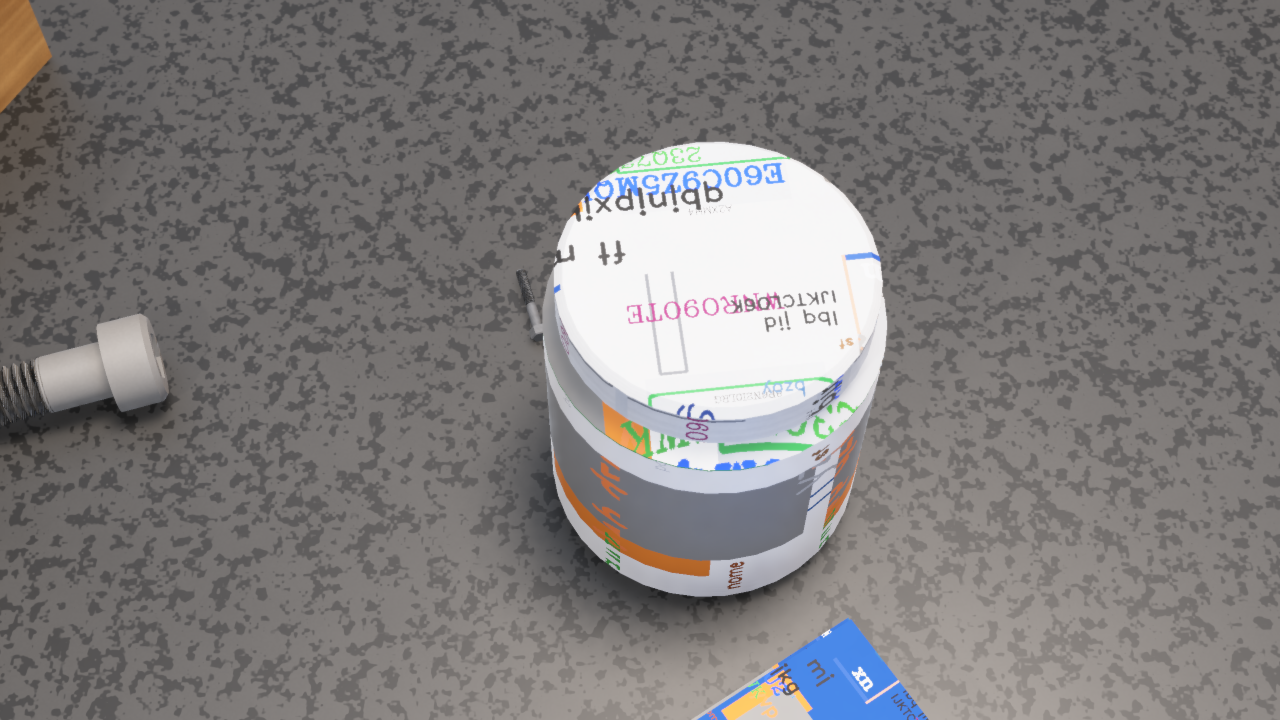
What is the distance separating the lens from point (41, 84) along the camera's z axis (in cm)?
56.8

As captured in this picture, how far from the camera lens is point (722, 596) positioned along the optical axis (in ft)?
1.593

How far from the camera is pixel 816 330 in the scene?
41.0 centimetres

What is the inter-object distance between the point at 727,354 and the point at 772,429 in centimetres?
2.0

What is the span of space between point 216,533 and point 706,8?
0.226 m

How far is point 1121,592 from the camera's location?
48.7 centimetres

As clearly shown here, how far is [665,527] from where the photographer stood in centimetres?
44.6

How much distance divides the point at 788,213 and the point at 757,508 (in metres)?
0.070

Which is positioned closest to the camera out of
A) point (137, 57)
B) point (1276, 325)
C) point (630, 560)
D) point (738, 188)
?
point (738, 188)

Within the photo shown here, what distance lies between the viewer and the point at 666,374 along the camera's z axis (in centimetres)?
40.5

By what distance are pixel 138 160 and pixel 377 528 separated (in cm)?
14.5

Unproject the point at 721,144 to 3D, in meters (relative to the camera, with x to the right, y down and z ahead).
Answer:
(0.019, -0.051, 0.436)

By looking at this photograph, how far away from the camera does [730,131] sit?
1.840ft

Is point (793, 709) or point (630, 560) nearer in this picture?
point (793, 709)

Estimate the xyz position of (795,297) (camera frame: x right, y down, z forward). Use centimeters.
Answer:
(3.5, -1.4, 41.5)

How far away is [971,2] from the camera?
0.587 metres

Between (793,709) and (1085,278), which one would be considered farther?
(1085,278)

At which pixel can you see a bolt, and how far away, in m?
(530, 306), 0.525 m
